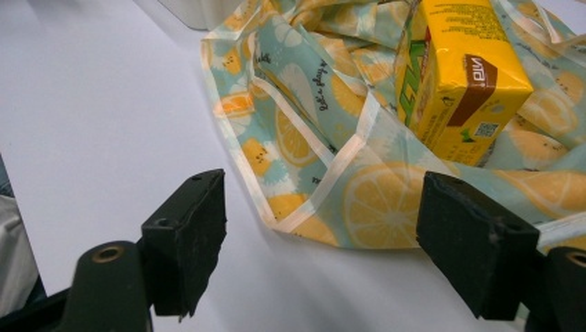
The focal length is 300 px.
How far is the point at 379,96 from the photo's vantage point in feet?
0.72

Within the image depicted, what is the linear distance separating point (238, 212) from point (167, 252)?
0.10 m

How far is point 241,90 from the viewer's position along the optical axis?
22.1 cm

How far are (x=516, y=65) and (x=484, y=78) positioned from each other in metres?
0.02

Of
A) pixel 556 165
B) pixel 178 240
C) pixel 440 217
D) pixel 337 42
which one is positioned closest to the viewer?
pixel 178 240

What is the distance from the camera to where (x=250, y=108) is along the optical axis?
209 mm

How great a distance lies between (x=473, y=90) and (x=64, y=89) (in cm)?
28.0

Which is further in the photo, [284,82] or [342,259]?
[284,82]

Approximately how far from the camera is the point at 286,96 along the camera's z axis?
0.18m

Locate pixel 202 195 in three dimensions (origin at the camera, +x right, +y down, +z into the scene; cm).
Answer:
(-2.4, 0.8, 8.1)

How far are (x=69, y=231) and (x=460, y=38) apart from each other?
0.23 m

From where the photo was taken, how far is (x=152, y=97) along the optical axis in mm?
224

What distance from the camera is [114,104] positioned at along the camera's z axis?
8.70 inches

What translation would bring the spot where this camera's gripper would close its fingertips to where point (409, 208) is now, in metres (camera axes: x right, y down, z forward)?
(0.040, 0.009, 0.012)

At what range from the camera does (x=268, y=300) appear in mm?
138

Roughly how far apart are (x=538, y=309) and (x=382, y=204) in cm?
7.0

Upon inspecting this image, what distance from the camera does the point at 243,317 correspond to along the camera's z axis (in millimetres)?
135

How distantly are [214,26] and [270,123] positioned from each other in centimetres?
13.5

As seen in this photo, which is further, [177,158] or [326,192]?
[177,158]

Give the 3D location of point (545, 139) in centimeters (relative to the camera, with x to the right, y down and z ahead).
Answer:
(14.6, -1.6, 17.1)

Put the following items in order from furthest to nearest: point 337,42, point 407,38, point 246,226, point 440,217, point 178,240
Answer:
point 407,38 → point 337,42 → point 246,226 → point 440,217 → point 178,240

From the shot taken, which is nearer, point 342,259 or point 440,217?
point 440,217

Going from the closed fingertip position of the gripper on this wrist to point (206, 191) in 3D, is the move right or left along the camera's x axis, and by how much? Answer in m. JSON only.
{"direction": "left", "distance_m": 0.033}

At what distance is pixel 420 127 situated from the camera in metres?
0.16

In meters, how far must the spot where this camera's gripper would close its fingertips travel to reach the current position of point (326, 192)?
0.03

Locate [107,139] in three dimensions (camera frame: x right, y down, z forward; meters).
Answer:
(-0.124, -0.019, 0.201)

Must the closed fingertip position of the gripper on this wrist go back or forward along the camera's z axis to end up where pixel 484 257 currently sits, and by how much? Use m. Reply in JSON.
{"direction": "back", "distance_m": 0.044}
